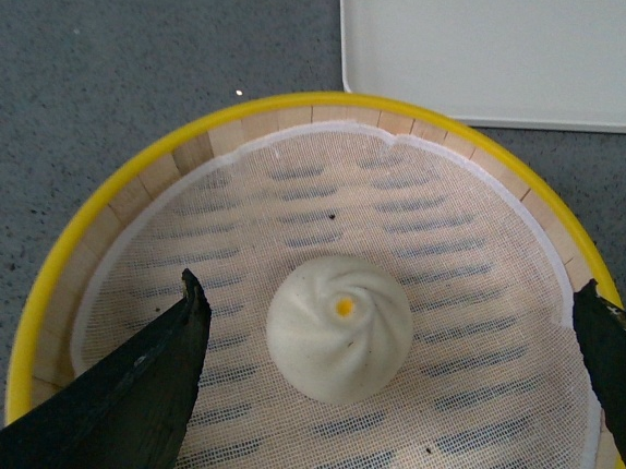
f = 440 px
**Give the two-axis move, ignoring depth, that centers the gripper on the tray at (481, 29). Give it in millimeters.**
101 millimeters right, 22 millimeters up

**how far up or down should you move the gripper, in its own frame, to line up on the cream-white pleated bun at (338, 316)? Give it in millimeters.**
39 millimeters down

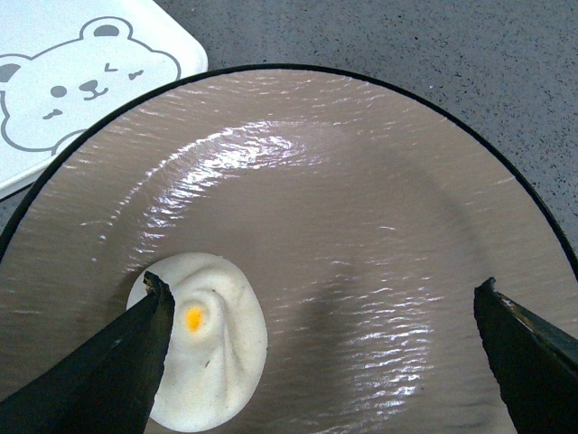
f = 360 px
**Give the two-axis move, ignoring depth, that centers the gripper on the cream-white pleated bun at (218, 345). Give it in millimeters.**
32 millimeters left, 24 millimeters down

